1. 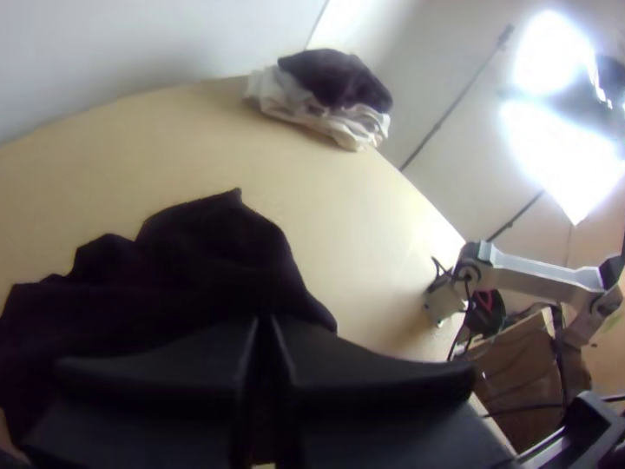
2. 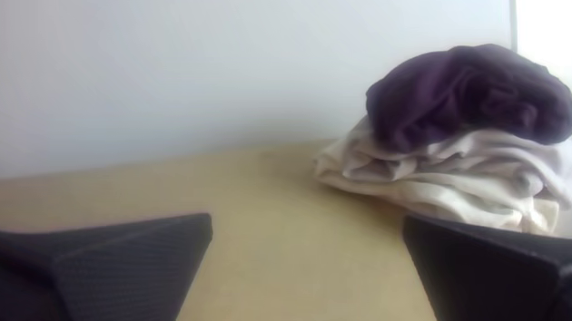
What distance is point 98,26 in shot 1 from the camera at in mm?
357 mm
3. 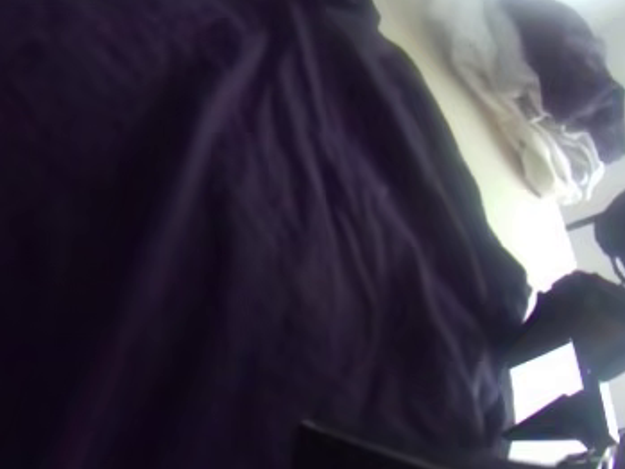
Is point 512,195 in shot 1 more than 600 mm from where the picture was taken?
Yes
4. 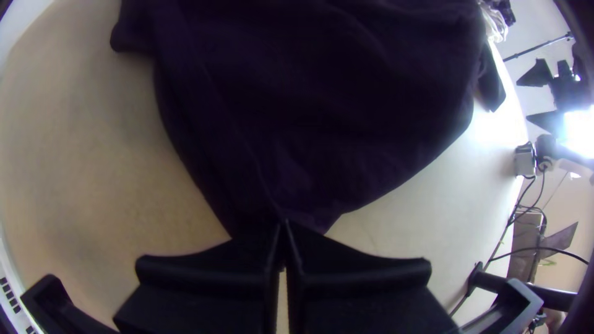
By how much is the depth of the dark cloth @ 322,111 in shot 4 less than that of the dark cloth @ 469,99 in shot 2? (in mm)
86 mm
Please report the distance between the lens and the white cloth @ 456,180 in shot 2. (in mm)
258 mm
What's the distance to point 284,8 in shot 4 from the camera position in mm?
148 mm
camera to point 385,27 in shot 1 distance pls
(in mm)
1100 mm
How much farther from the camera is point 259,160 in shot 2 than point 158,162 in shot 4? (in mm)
382 mm
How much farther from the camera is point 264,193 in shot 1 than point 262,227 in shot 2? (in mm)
122 mm
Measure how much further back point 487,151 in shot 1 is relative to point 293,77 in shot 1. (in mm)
590 mm
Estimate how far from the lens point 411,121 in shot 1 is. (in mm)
1262 mm
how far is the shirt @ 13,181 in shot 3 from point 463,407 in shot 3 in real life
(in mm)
368 mm
